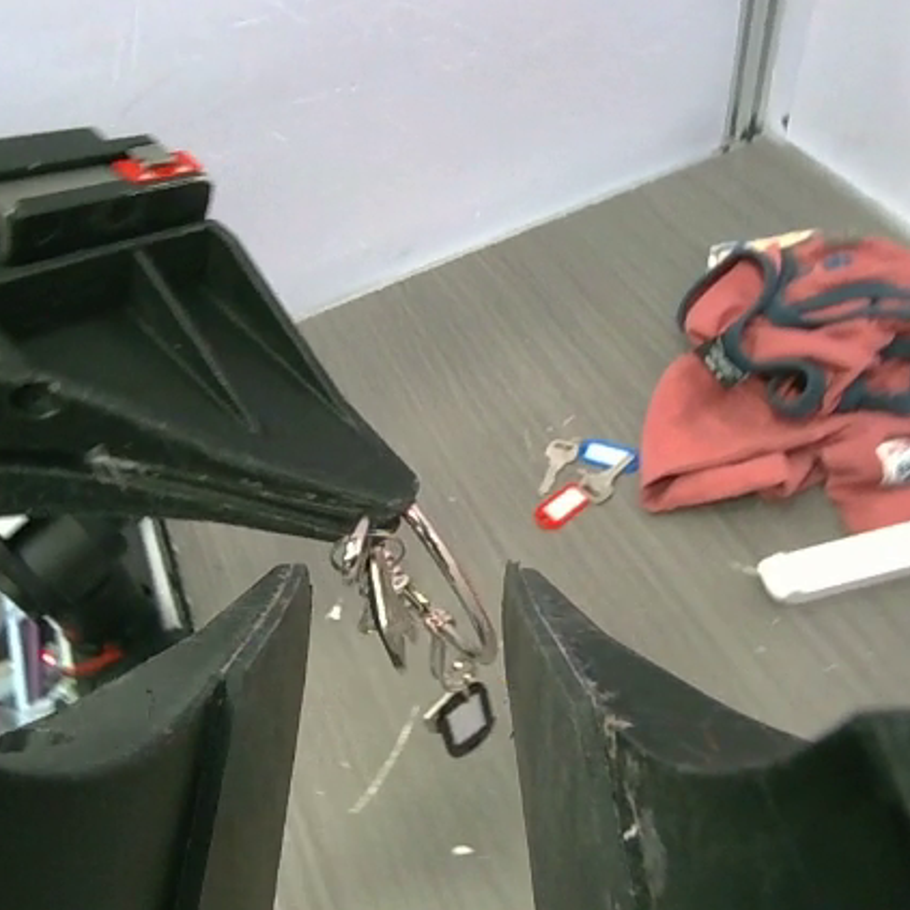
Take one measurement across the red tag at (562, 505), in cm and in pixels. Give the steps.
True size ≈ 4.3 cm
Opposite edges: (537, 524), (583, 492)
Apparent size = √((583 − 537)² + (524 − 492)²) = 56 px
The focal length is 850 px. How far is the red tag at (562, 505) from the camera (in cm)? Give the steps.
Distance from the camera = focal length × true size ÷ apparent size = 850 × 4.3 ÷ 56 = 65.3 cm
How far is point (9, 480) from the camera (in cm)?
16.7
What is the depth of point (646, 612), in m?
0.57
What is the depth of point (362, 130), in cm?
77.1
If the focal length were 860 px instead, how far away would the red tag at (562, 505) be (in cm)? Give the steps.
Distance from the camera = focal length × true size ÷ apparent size = 860 × 4.3 ÷ 56 = 66.0 cm
